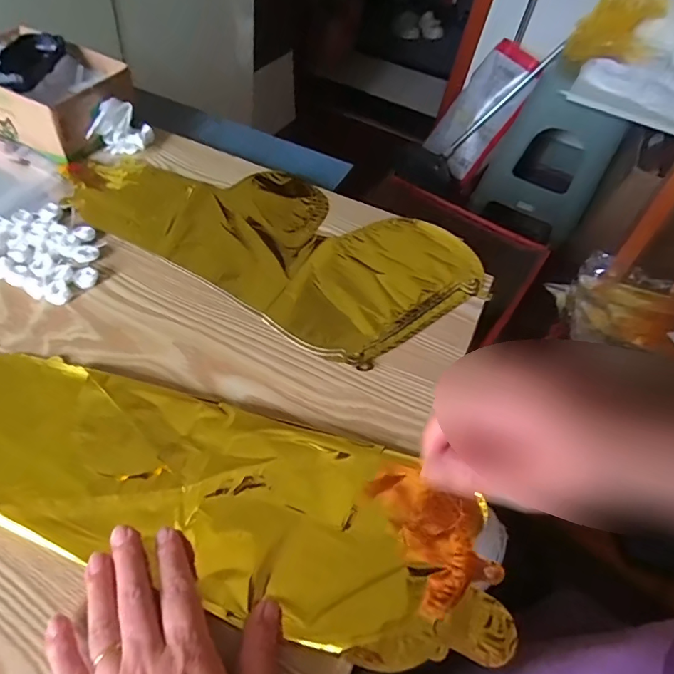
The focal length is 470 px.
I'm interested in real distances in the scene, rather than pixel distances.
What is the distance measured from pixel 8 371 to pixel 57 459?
0.300ft

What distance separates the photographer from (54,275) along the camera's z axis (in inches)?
16.12

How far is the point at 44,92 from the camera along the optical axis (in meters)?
0.52

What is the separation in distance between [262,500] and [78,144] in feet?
1.50

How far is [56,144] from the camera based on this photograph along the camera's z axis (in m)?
0.51

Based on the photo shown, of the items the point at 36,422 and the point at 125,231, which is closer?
the point at 36,422

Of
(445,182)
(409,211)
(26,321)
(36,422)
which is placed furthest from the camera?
(445,182)

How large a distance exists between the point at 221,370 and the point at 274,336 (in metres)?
0.06

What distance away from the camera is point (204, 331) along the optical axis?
0.41 metres

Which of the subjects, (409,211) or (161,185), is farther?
(409,211)

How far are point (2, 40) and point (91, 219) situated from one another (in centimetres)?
32.7

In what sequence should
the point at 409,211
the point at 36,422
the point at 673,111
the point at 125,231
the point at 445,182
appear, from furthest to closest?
the point at 445,182, the point at 673,111, the point at 409,211, the point at 125,231, the point at 36,422

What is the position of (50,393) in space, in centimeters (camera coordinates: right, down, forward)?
(-21.6, 4.3, 34.3)

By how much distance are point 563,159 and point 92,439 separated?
2.40 meters

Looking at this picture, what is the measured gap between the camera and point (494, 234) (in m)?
1.00

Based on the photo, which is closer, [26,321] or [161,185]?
[26,321]

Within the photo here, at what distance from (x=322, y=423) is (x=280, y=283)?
5.77 inches

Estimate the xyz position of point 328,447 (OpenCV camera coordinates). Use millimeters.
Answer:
(-7, 80, 348)

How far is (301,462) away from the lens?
1.103 feet

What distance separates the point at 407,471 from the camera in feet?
1.13

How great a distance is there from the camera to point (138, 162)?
1.782 ft

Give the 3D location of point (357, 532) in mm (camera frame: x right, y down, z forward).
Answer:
(12, 127, 316)

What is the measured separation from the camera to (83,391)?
1.137ft
